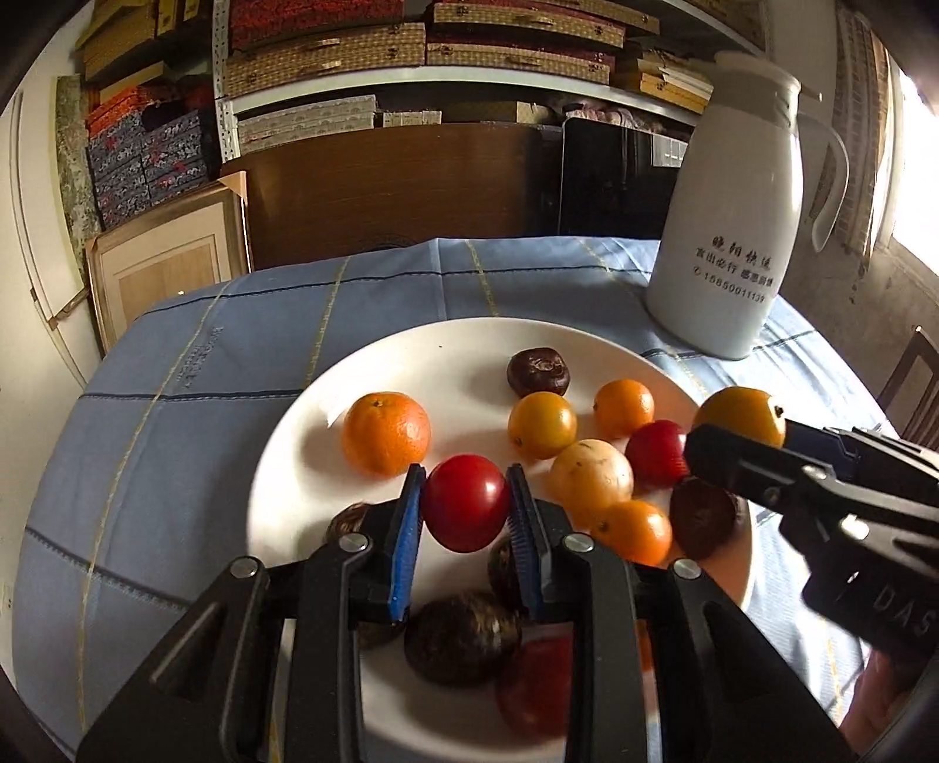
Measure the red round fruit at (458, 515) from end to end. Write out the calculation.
Actual span ≈ 3.0 cm
Endpoints: (443, 546), (486, 459)
Apparent span = √((486 - 443)² + (546 - 459)²) = 97 px
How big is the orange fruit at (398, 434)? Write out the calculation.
Actual span ≈ 4.5 cm
Endpoints: (341, 434), (430, 434)
Apparent span = 430 - 341 = 89 px
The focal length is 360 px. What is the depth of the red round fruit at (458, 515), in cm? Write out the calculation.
Depth = focal length × actual span / apparent span = 360 × 3.0 / 97 = 11.1 cm
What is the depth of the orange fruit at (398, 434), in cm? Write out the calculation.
Depth = focal length × actual span / apparent span = 360 × 4.5 / 89 = 18.2 cm
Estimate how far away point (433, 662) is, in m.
0.100
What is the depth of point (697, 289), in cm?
27.1
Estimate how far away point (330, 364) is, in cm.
26.9
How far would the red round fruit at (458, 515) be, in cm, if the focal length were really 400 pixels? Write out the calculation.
Depth = focal length × actual span / apparent span = 400 × 3.0 / 97 = 12.4 cm
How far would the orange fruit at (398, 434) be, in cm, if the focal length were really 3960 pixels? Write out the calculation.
Depth = focal length × actual span / apparent span = 3960 × 4.5 / 89 = 200.2 cm
